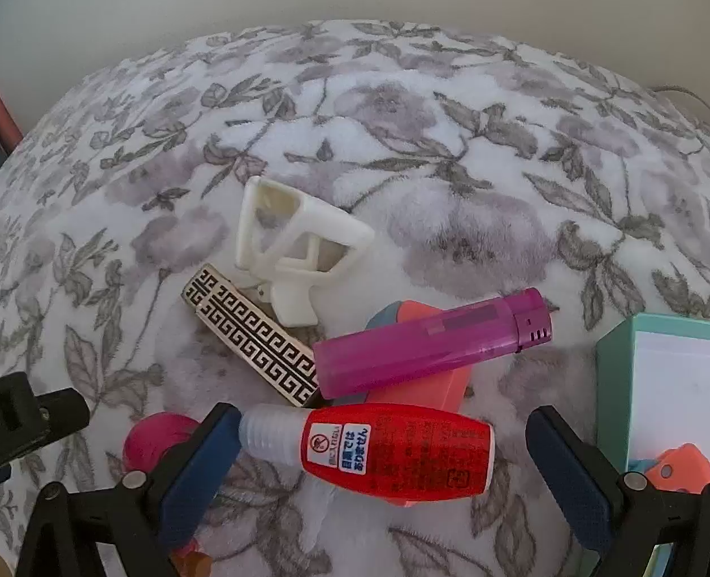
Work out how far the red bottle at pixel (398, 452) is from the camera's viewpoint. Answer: From the viewpoint of this photo, the red bottle at pixel (398, 452) is 8.3 centimetres away.
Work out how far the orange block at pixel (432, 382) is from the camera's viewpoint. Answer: From the viewpoint of this photo, the orange block at pixel (432, 382) is 11.0 centimetres away.
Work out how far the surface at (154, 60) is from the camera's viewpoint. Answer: From the viewpoint of this photo, the surface at (154, 60) is 36.6 centimetres away.
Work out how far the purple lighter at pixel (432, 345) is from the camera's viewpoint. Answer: From the viewpoint of this photo, the purple lighter at pixel (432, 345) is 10.7 centimetres away.
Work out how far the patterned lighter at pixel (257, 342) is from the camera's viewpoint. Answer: From the viewpoint of this photo, the patterned lighter at pixel (257, 342) is 12.9 centimetres away.
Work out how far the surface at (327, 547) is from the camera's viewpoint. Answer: From the viewpoint of this photo, the surface at (327, 547) is 10.3 centimetres away.
